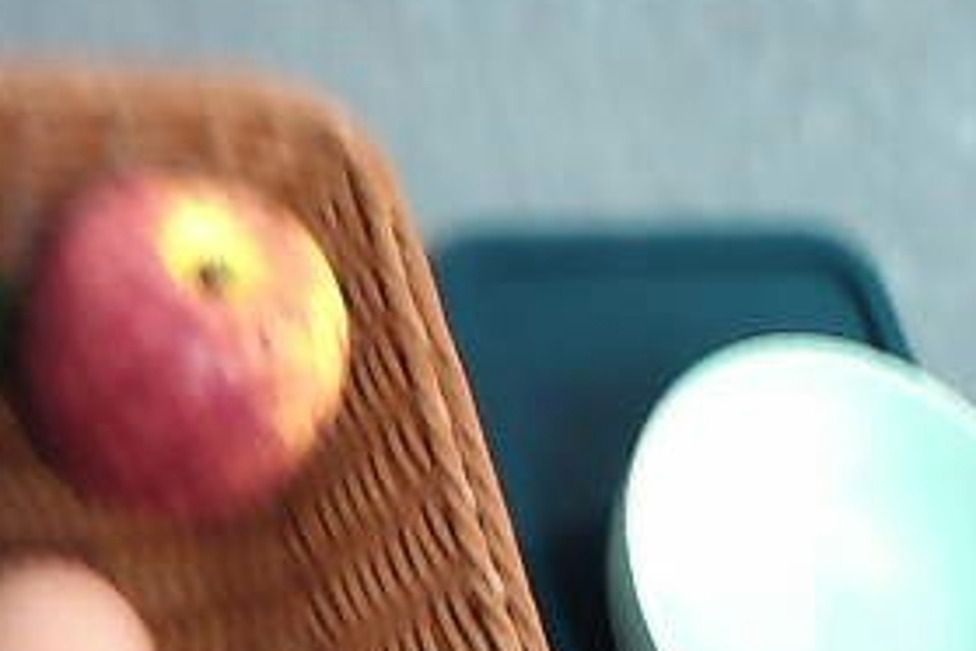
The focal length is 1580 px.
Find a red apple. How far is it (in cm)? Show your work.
Position in the image: (180, 320)
Edge pixels: (143, 503), (226, 185)
Span in pixels = sqrt((226 - 143)^2 + (503 - 185)^2) = 329 px
Actual span ≈ 7.6 cm
Depth = focal length * actual span / span in pixels = 1580 * 7.6 / 329 = 36.5 cm
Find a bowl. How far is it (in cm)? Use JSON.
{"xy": [841, 582], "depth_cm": 46.6}
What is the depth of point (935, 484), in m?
0.458
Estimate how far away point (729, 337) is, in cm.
50.4
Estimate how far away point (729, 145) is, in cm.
55.1
